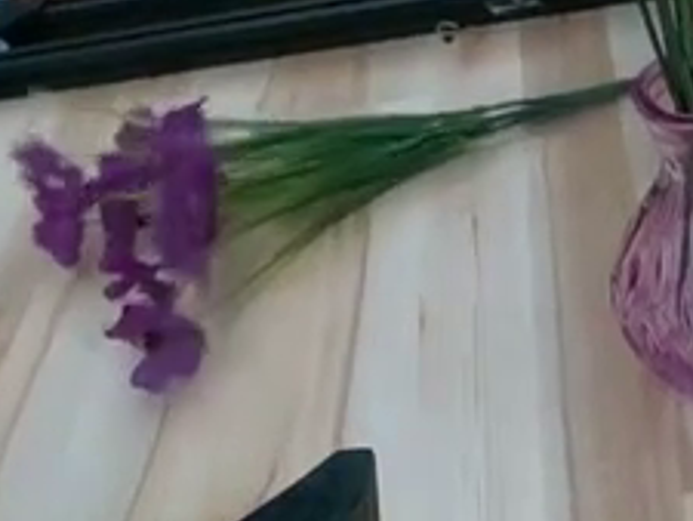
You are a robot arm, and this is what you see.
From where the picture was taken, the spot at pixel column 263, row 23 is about 54.6 centimetres away.
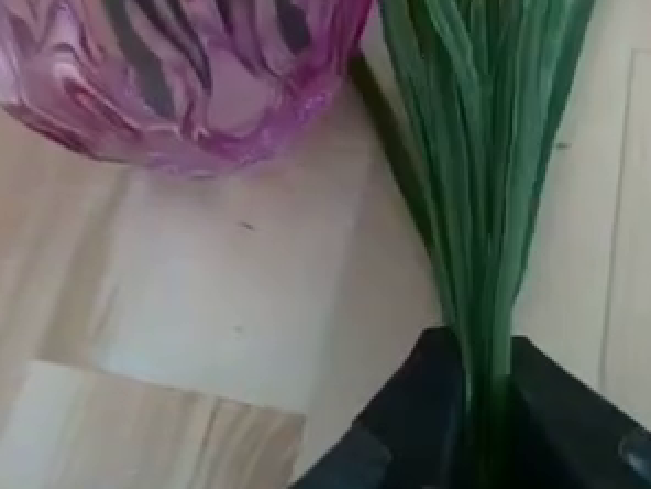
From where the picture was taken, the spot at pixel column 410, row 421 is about 7.6 centimetres away.
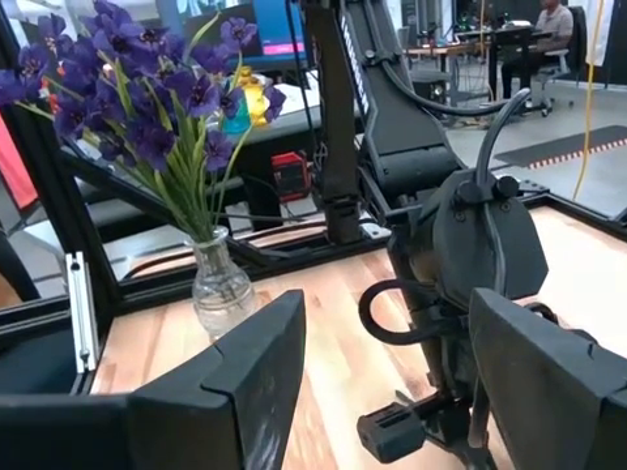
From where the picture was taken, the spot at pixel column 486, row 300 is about 9.3 centimetres away.
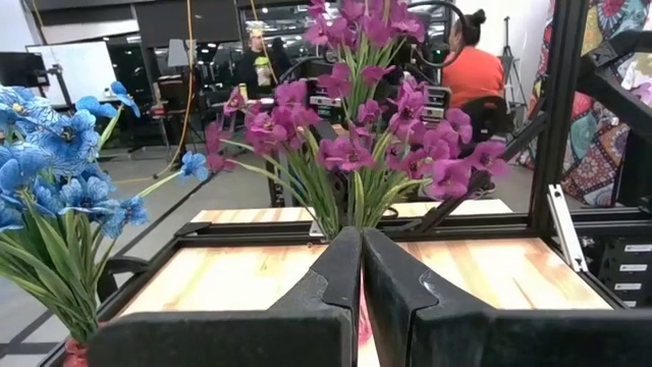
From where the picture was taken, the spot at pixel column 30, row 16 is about 420.1 centimetres away.
